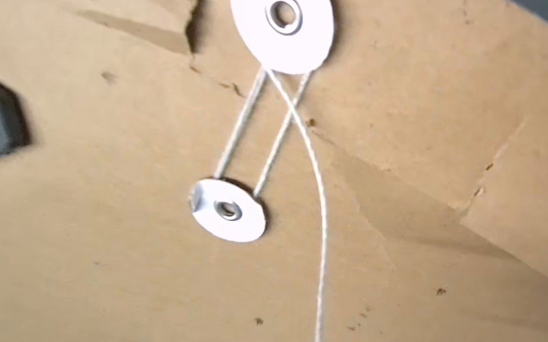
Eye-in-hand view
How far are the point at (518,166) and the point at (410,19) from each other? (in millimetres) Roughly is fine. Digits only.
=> 37
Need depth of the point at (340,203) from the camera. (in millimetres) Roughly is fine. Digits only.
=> 130
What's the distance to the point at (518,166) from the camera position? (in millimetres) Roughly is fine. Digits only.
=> 92
